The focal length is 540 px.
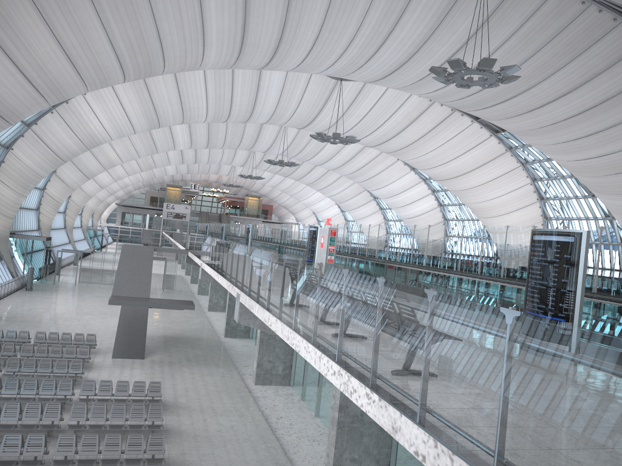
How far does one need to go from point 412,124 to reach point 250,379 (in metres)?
31.1

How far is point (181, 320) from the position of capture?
36.4m

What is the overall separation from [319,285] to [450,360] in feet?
10.5

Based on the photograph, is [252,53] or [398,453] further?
[252,53]

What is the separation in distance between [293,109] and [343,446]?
3695 centimetres

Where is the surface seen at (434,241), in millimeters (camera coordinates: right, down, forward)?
(3801, 253, 16648)

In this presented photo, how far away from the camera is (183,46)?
27.2 m

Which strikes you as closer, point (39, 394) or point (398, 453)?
point (398, 453)

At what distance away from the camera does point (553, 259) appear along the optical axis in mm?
7778

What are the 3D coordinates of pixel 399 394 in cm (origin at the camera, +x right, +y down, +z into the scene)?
(75, 136, 454)

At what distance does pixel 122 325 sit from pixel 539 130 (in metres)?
29.2

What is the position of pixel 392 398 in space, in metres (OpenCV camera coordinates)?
(0.70, 1.44, 4.67)

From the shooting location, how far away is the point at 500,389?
330cm

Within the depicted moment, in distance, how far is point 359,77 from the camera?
1371 inches

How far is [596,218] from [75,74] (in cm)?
4214

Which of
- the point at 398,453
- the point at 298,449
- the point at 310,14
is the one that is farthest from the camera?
the point at 310,14

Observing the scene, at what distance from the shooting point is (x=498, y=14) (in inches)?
1069

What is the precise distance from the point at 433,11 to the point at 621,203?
22.5m

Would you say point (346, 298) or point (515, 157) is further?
point (515, 157)

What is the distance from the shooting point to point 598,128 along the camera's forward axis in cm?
3387

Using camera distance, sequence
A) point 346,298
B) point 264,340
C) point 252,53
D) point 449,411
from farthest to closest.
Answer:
1. point 252,53
2. point 264,340
3. point 346,298
4. point 449,411

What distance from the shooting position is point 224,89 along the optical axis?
4282cm

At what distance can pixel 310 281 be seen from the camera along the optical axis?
24.0 feet
